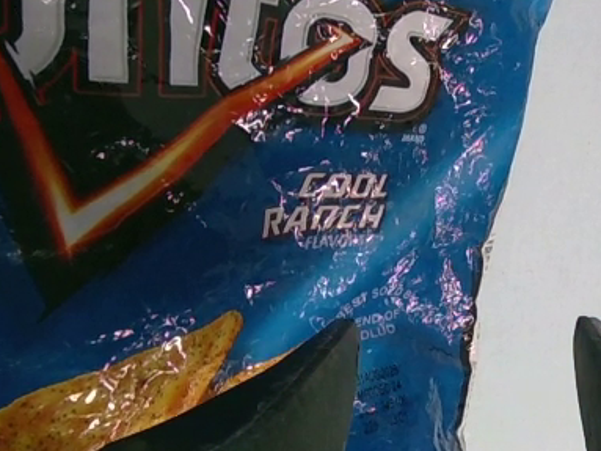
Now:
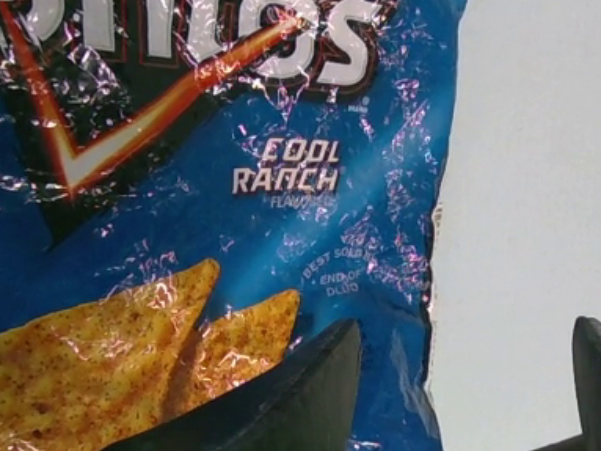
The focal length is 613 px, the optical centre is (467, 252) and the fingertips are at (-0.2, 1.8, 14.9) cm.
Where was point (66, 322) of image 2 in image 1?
[60, 397]
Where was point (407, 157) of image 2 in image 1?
[461, 189]
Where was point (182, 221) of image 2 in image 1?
[202, 272]
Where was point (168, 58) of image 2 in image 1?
[194, 87]
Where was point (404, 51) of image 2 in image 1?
[471, 72]
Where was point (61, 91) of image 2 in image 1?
[59, 133]
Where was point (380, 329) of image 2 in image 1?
[416, 377]
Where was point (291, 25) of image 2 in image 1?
[343, 44]
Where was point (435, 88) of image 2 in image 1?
[501, 113]
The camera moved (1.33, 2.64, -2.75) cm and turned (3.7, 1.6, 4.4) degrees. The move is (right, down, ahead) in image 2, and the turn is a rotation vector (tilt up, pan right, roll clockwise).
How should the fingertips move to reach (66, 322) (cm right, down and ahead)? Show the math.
In image 1: (60, 397)
Lens distortion: small
Corrected for the turn = (60, 397) rotated by (-3.7, -1.6, -4.4) degrees = (41, 476)
Parallax in y = 476 - 322 = 154 px
Pixels from centre = 476 - 252 = 224 px
Depth = (focal length * move down - pixels from centre * move ahead) / parallax = (613 * 2.64 - 224 * (-2.75)) / 154 = (1618.32 - (-616)) / 154 = 2234.32 / 154 = 14.5 cm
Right of the camera = (x - centre x) * depth / focal length = (66 - 467) * 14.5 / 613 = -9.5 cm
Down from the camera = (y - centre y) * depth / focal length = (322 - 252) * 14.5 / 613 = 1.7 cm
Offset = (right, down, depth) - fingertips = (-9.5, 1.7, 14.5) - (-0.2, 1.8, 14.9) = (-9.3, -0.1, -0.4) cm
Between the fingers? no
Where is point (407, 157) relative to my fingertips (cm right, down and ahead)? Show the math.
In image 1: (461, 189)
Lens distortion: small
Corrected for the turn = (461, 189) rotated by (-3.7, -1.6, -4.4) degrees = (441, 230)
Parallax in y = 230 - 157 = 73 px
Pixels from centre = 230 - 252 = -22 px
Depth = (focal length * move down - pixels from centre * move ahead) / parallax = (613 * 2.64 - (-22) * (-2.75)) / 73 = (1618.32 - 60.5) / 73 = 1557.82 / 73 = 21.3 cm
Right of the camera = (x - centre x) * depth / focal length = (407 - 467) * 21.3 / 613 = -2.1 cm
Down from the camera = (y - centre y) * depth / focal length = (157 - 252) * 21.3 / 613 = -3.3 cm
Offset = (right, down, depth) - fingertips = (-2.1, -3.3, 21.3) - (-0.2, 1.8, 14.9) = (-1.9, -5.1, 6.4) cm
Between the fingers? no
